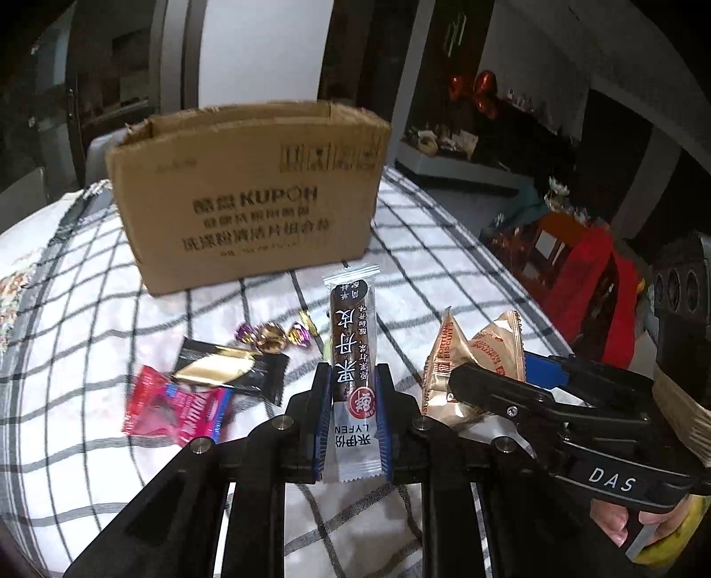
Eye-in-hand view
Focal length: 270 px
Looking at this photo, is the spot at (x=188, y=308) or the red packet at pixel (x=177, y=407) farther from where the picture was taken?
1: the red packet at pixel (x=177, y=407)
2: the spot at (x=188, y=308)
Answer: 2
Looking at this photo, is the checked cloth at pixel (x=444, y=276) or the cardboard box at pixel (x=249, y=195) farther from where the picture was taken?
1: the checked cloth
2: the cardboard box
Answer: 1
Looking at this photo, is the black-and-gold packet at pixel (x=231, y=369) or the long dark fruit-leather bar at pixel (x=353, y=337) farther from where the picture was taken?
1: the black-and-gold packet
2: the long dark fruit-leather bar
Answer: 1
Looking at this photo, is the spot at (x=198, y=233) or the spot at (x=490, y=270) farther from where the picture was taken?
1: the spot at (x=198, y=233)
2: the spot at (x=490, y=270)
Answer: 2
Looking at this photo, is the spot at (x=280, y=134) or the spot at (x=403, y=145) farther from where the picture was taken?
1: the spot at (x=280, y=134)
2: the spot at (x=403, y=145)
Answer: 2
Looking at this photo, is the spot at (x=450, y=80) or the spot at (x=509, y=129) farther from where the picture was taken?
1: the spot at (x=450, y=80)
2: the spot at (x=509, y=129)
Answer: 2
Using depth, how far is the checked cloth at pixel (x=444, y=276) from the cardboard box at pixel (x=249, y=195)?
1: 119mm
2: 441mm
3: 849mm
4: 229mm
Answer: 4
